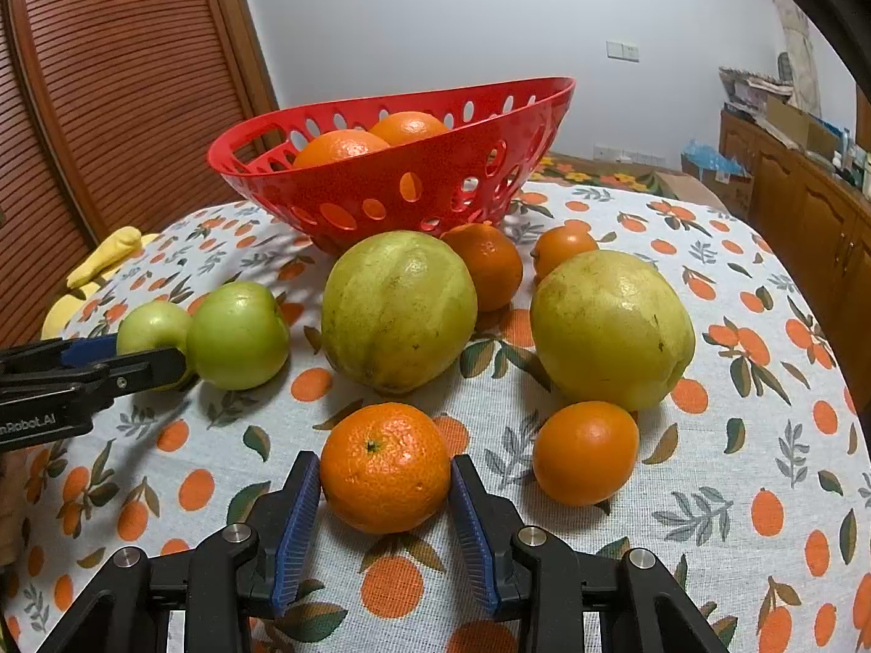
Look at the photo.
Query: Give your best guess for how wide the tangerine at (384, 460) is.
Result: 0.040 meters.
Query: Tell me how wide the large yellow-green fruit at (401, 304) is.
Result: 0.057 meters.
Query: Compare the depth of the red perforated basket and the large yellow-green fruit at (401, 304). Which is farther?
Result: The red perforated basket.
